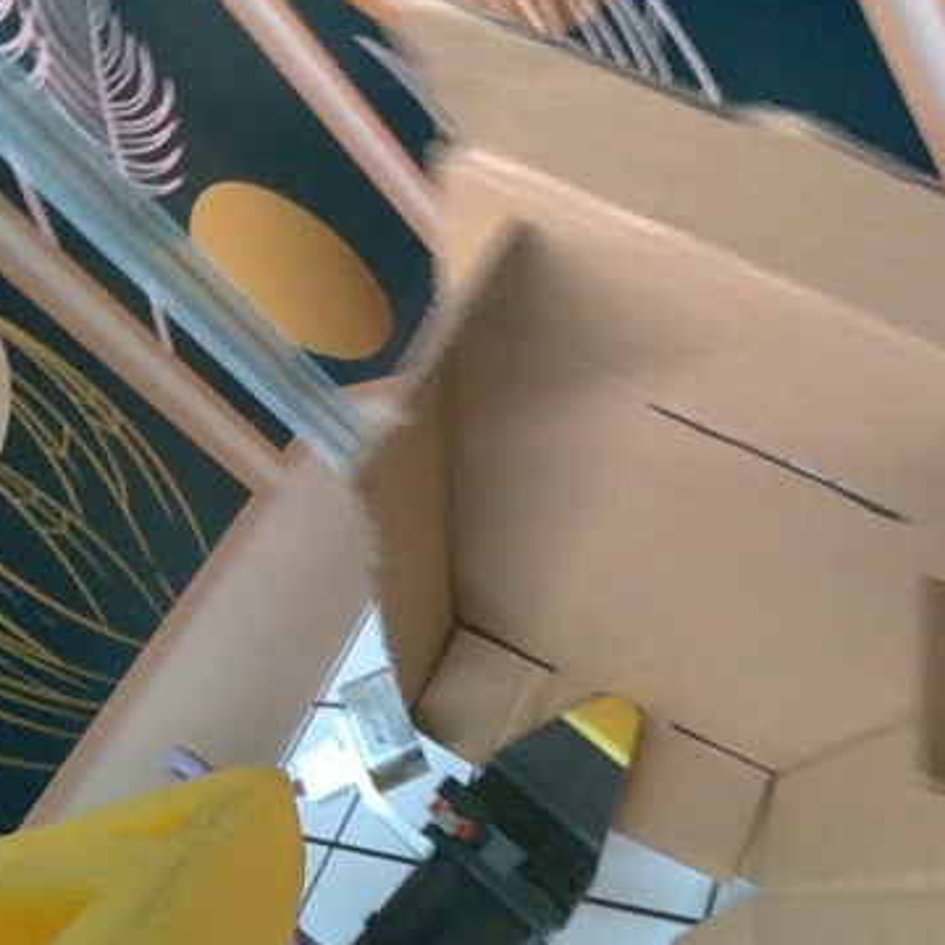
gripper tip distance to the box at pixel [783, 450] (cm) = 13.0
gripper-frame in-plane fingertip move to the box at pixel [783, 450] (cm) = right 3.3; down 2.6
